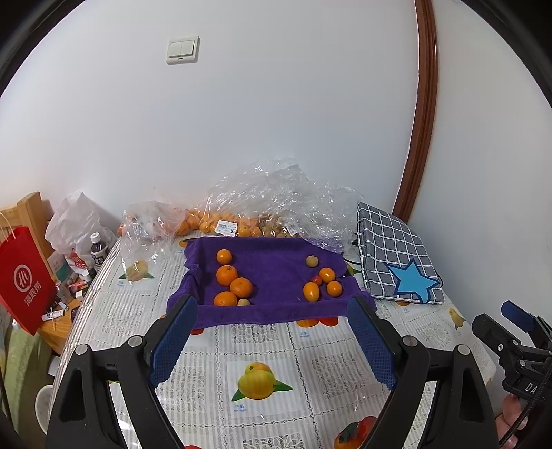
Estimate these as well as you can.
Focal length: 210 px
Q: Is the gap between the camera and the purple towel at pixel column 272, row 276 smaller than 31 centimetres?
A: no
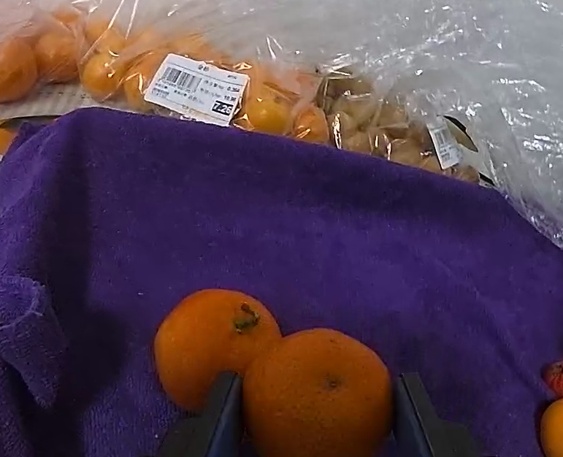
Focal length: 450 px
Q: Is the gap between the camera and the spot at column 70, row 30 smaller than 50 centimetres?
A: yes
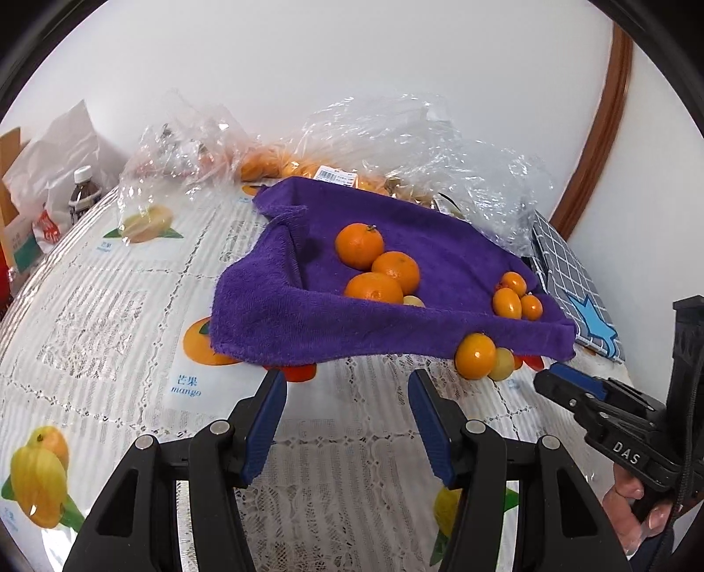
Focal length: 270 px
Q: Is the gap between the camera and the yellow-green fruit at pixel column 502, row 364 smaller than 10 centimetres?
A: no
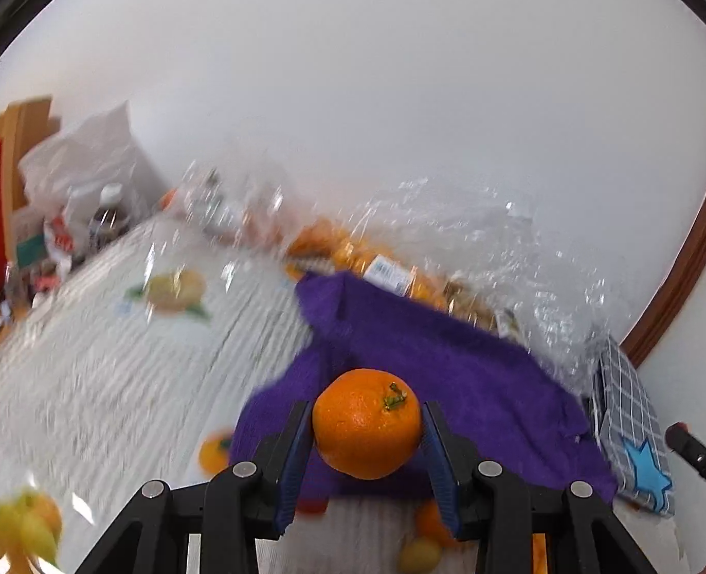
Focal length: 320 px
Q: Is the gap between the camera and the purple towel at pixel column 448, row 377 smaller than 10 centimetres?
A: no
